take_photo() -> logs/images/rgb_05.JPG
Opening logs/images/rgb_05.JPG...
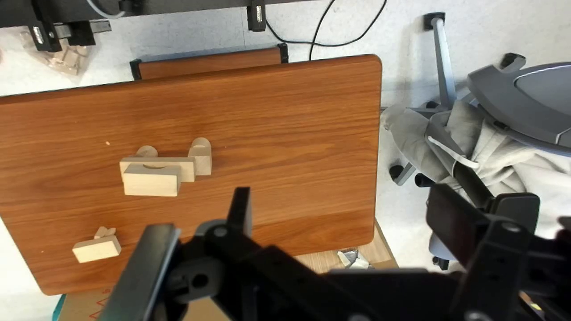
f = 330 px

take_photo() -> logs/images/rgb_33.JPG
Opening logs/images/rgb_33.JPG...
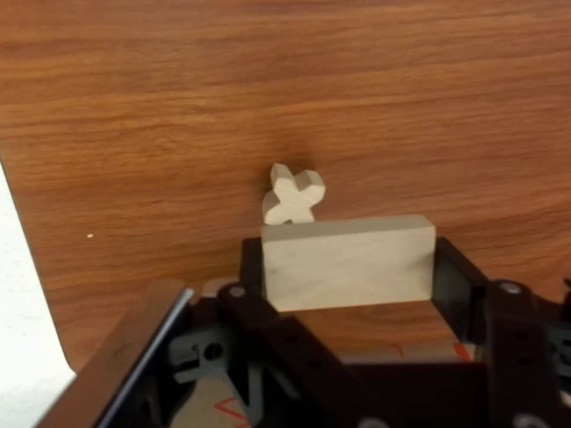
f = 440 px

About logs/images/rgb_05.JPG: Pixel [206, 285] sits 11 cm from the camera.
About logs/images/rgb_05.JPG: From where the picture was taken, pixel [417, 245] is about 161 cm away.
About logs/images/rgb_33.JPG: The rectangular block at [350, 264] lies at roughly 14 cm from the camera.
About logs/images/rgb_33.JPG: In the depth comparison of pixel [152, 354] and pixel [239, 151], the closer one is pixel [152, 354].
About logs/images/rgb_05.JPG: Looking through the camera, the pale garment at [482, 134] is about 69 cm away.
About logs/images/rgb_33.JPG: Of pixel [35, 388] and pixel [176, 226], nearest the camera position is pixel [176, 226].
